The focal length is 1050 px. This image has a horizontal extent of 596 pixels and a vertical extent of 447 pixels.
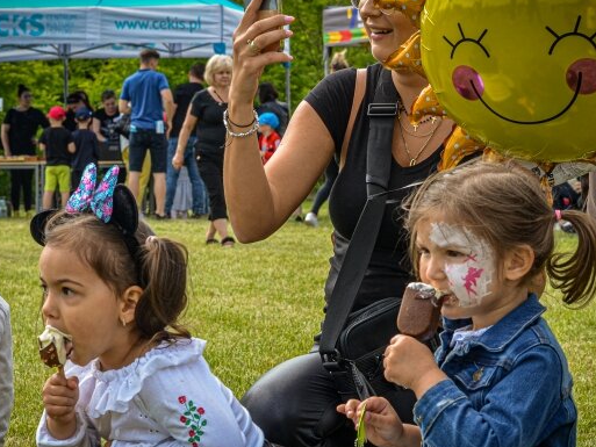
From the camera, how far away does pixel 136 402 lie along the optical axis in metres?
2.40

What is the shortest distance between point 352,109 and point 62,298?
108 cm

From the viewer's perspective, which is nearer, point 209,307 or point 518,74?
point 518,74

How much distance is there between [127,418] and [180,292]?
334 mm

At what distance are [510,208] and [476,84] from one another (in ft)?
1.04

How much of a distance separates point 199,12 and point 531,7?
1421 centimetres

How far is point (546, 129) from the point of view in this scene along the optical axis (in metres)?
2.24

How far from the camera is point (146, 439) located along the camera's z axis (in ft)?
7.94

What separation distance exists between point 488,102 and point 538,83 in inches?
4.8

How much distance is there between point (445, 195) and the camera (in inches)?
84.1

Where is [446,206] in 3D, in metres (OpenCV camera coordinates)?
(0.30, -0.04, 2.12)

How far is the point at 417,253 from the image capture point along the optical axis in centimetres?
228

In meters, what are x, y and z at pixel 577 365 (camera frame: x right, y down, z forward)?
(1.50, 0.76, 5.62)

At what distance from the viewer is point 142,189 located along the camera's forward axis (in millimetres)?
16118

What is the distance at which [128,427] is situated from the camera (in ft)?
7.98

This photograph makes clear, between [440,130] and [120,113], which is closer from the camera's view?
[440,130]

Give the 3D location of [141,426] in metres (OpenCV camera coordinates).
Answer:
(-0.36, 0.47, 2.42)

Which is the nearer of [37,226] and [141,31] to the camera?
[37,226]

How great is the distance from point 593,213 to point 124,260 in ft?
5.47

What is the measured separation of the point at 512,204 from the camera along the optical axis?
210 cm

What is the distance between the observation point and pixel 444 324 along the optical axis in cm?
233

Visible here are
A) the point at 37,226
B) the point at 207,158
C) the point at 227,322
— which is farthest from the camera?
the point at 207,158

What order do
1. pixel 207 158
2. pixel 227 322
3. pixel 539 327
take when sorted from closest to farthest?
pixel 539 327 < pixel 227 322 < pixel 207 158
